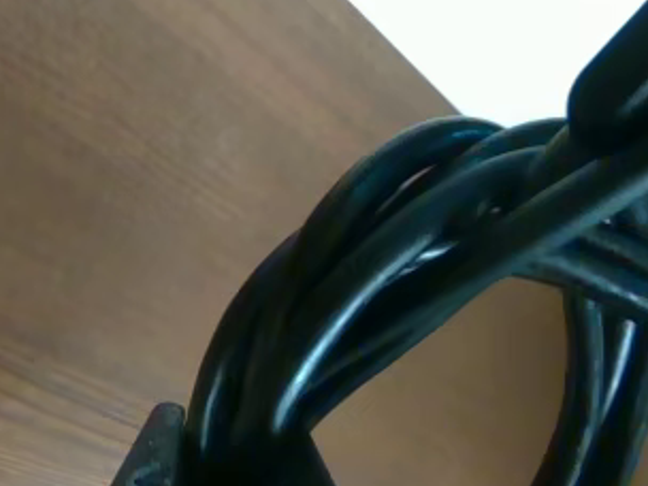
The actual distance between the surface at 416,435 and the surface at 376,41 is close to 14 in.
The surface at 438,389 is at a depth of 26 in.
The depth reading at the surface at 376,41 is 25 in.
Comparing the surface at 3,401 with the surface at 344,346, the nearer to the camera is the surface at 344,346.
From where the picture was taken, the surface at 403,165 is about 3 in away.
